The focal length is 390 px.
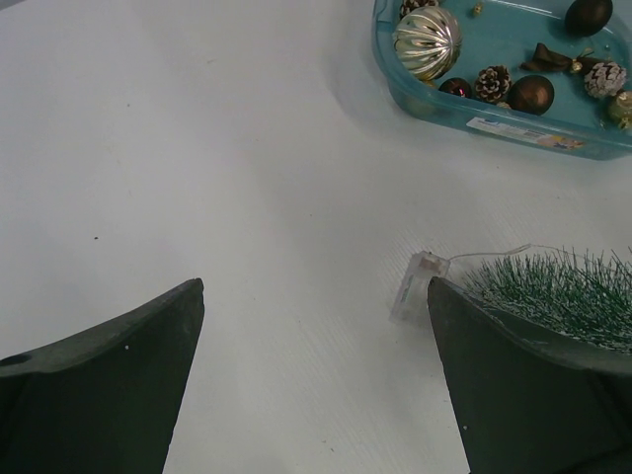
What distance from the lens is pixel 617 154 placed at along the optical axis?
0.423 m

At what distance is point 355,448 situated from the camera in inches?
14.83

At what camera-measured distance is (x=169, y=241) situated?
0.407 metres

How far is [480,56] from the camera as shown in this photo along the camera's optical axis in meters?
0.478

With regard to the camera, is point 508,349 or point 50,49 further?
point 50,49

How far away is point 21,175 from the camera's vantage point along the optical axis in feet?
1.353

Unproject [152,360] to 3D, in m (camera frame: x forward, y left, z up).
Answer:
(0.104, 0.045, -0.033)

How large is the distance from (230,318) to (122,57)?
331mm

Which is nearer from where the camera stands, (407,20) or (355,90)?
(407,20)

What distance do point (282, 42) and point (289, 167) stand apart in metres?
0.162

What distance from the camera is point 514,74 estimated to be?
47.7 centimetres

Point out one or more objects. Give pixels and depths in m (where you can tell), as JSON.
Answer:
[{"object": "ribbed gold bauble", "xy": [428, 40], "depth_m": 0.407}, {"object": "tray", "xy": [474, 115], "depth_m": 0.380}, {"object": "tree", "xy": [569, 291]}]

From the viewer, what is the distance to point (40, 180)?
413 millimetres

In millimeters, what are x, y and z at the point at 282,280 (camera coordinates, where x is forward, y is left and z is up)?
(406, 38, -43)

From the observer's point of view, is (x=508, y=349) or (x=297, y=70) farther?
(x=297, y=70)

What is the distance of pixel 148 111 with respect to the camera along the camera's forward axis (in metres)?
0.437

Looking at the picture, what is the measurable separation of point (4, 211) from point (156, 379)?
0.419 meters

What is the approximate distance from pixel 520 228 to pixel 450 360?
0.366 metres
